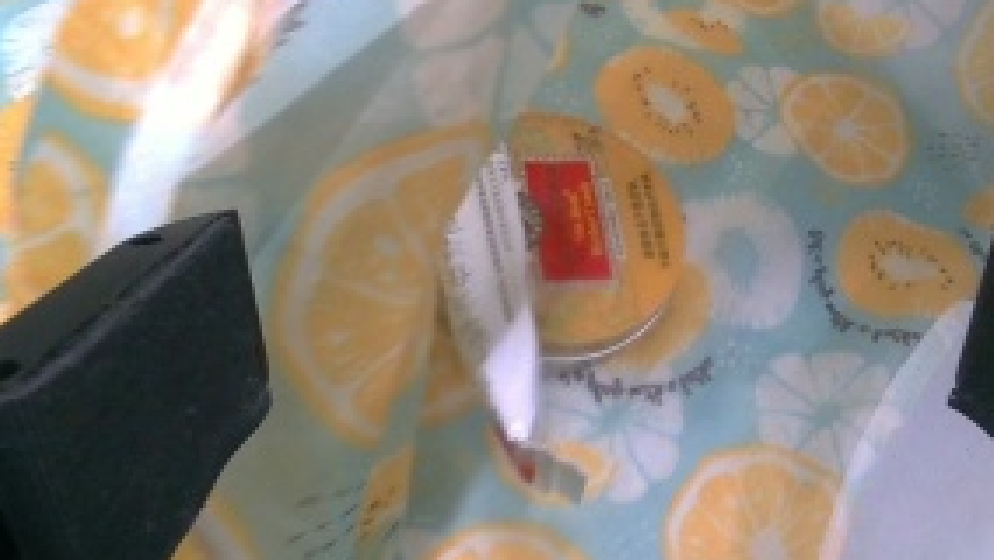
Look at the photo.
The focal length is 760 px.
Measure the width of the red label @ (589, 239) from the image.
1.6 cm

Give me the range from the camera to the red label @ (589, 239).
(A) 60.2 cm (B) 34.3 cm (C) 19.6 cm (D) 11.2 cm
C

